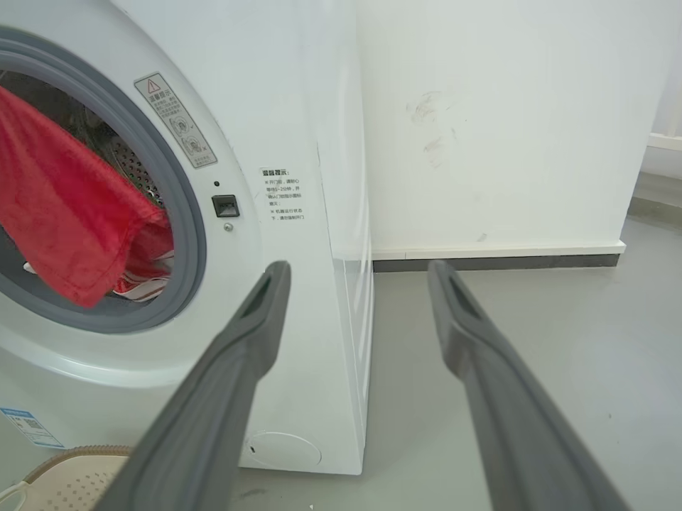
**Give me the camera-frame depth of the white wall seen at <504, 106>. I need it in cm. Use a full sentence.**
From the viewpoint of this photo, the white wall seen at <504, 106> is 78.4 centimetres away.

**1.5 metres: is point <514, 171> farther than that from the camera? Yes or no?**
no

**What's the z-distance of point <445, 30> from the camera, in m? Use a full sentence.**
In this image, the depth of point <445, 30> is roughly 0.727 metres.

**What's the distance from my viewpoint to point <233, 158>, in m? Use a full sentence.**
Along the camera's viewing axis, point <233, 158> is 0.314 metres out.

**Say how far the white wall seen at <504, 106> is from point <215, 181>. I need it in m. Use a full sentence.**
The vector from the white wall seen at <504, 106> to point <215, 181> has a length of 0.725 metres.

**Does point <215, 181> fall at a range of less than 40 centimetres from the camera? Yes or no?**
yes

